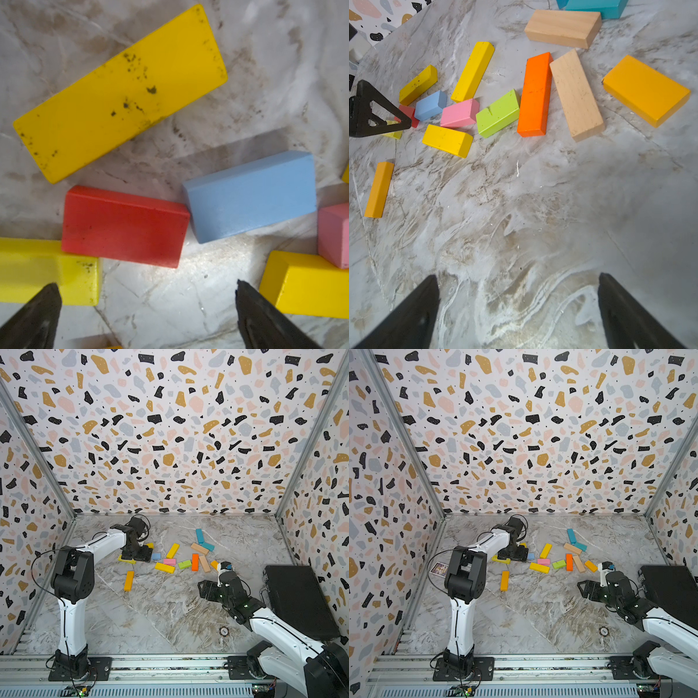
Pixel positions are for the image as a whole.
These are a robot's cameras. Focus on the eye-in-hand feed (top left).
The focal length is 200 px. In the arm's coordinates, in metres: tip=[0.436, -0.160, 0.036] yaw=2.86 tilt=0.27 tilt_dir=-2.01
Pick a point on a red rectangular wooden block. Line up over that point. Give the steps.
Red rectangular wooden block: pixel (124, 225)
Going straight down, the gripper lands at: (145, 260)
Gap right in the picture: about -0.011 m
Gap up in the picture: about 0.029 m
Picture right, in the arm's axes = (cos(yaw), sin(yaw)) = (cos(2.86), sin(2.86)) = (-0.961, 0.278)
Picture up, in the arm's axes = (-sin(yaw), cos(yaw)) = (-0.278, -0.961)
Move = gap right * picture right + gap up * picture up = -0.011 * (-0.961, 0.278) + 0.029 * (-0.278, -0.961) = (0.003, -0.031) m
Goal = tip + move = (0.436, -0.160) + (0.003, -0.031) = (0.439, -0.191) m
Length of the move = sqrt(0.003^2 + (-0.031)^2) = 0.031 m
Lined up already (within 0.02 m)? 0.031 >= 0.02, so no
